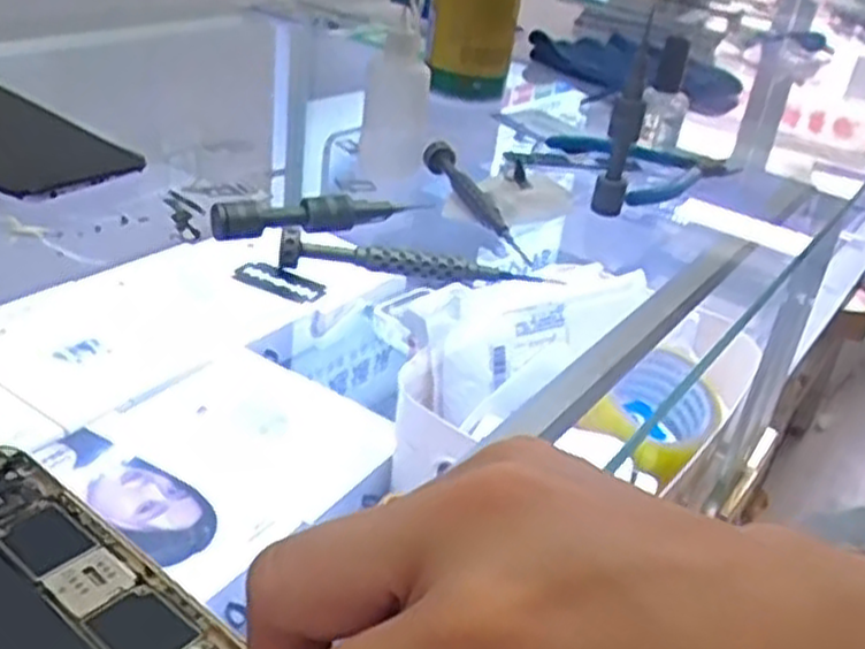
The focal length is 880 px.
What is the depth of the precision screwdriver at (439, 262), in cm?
39.3
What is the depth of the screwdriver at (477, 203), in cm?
47.1
